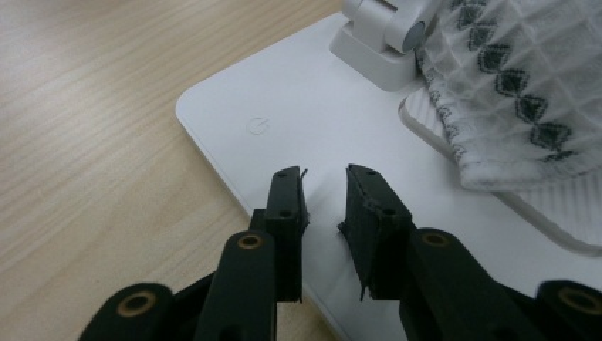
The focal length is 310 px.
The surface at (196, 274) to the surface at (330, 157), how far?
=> 0.070 metres
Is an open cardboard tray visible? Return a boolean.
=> False
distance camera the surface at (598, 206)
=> 0.107 metres
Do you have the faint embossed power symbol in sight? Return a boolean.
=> True
